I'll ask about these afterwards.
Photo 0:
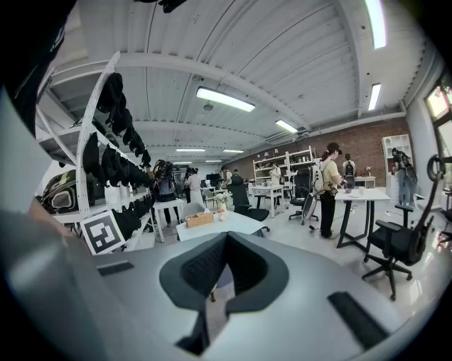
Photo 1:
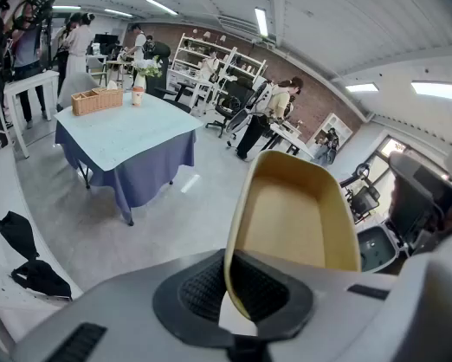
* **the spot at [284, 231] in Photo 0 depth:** 5.9ft
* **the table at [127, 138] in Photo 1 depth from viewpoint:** 1.6ft
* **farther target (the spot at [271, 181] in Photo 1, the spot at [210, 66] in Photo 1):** The spot at [210, 66] in Photo 1
